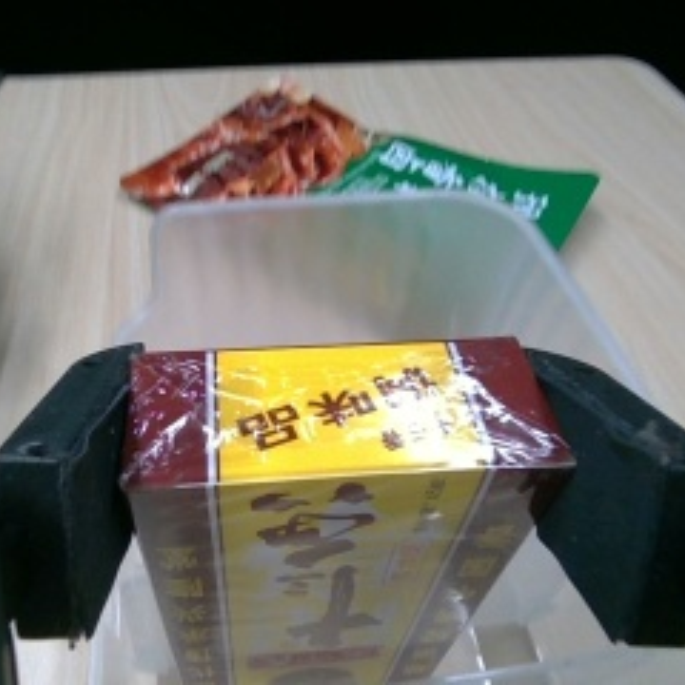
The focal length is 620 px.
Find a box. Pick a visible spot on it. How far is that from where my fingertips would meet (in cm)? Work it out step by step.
Where the fingertips would meet: pixel (316, 378), depth ≈ 11.2 cm
Box: pixel (346, 472), depth ≈ 7.3 cm
Ahead = object depth - fingertip depth = 7.3 - 11.2 = -3.9 cm
Right of the fingertips ≈ 0.0 cm
Down from the fingertips ≈ 0.9 cm
Total distance = sqrt(ahead^2 + right^2 + down^2) = sqrt((-3.9)^2 + 0.0^2 + 0.9^2) = 4.0 cm
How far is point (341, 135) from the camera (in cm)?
39.1
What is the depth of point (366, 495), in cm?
7.6
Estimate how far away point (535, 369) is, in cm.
8.6
